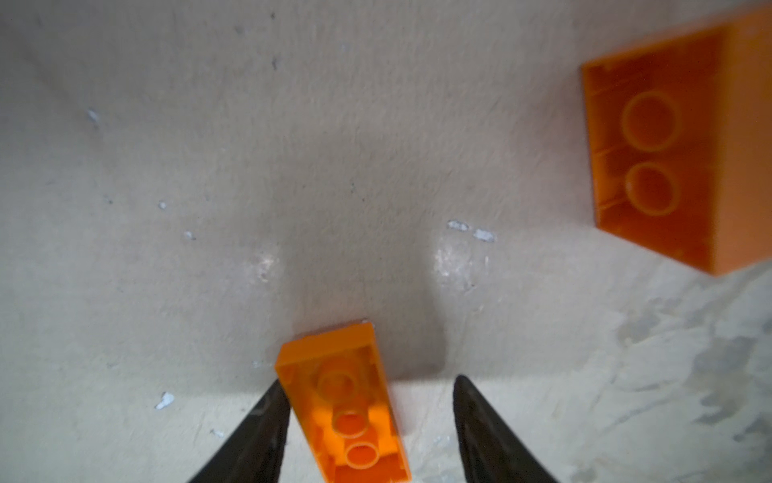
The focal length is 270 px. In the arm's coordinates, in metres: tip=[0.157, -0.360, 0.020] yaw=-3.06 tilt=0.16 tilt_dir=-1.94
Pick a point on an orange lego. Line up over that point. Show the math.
Orange lego: pixel (679, 94)
Spot straight below the gripper: (369, 389)
Gap right in the image ≈ 0.067 m
Gap up in the image ≈ 0.087 m
Image right, in the arm's axes = (cos(yaw), sin(yaw)) = (cos(-3.06), sin(-3.06)) = (-0.997, -0.082)
Image up, in the arm's axes = (-sin(yaw), cos(yaw)) = (0.082, -0.997)
Move = gap right · image right + gap up · image up = 0.067 · (-0.997, -0.082) + 0.087 · (0.082, -0.997) = (-0.060, -0.092) m
Target = tip + move = (0.157, -0.360) + (-0.060, -0.092) = (0.097, -0.452) m
Length of the move = √((-0.060)² + (-0.092)²) = 0.110 m
Lined up already (within 0.02 m)? 0.110 ≥ 0.02, so no
